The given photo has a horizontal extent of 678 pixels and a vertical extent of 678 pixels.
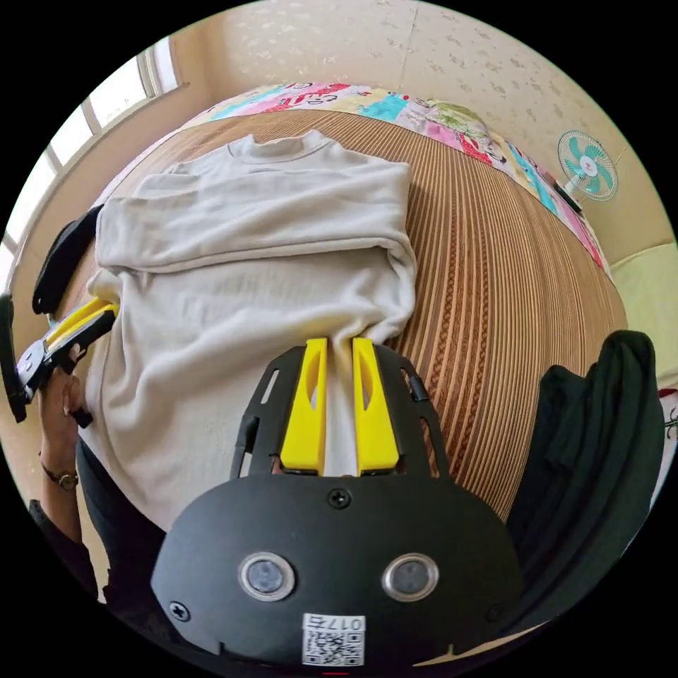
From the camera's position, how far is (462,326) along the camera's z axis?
16.8 centimetres

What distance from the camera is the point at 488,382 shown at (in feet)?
0.504

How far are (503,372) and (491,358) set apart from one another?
0.020 meters

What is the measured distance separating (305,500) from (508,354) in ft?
0.741

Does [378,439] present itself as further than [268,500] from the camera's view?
Yes

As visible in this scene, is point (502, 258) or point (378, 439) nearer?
point (378, 439)

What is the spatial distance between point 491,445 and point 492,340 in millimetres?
103

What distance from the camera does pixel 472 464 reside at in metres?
0.134

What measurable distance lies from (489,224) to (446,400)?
10.96 inches

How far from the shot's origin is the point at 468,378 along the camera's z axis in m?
0.155

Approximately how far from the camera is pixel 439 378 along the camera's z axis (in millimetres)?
155

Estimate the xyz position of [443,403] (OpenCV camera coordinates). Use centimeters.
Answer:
(9.2, 4.9, 15.0)

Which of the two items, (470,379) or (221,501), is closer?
(221,501)

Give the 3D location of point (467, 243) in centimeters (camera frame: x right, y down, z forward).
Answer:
(16.8, -12.9, 19.8)

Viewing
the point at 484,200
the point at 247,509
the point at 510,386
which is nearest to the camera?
the point at 247,509

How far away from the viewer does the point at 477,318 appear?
0.170m

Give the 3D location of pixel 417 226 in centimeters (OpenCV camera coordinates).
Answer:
(9.8, -14.2, 20.0)

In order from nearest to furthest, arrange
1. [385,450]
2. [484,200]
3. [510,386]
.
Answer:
[385,450] → [510,386] → [484,200]

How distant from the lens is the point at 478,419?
0.145 meters

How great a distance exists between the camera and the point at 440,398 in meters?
0.151

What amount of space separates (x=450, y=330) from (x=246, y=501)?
0.191m

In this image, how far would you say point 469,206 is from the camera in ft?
0.722

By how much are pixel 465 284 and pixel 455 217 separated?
116 millimetres
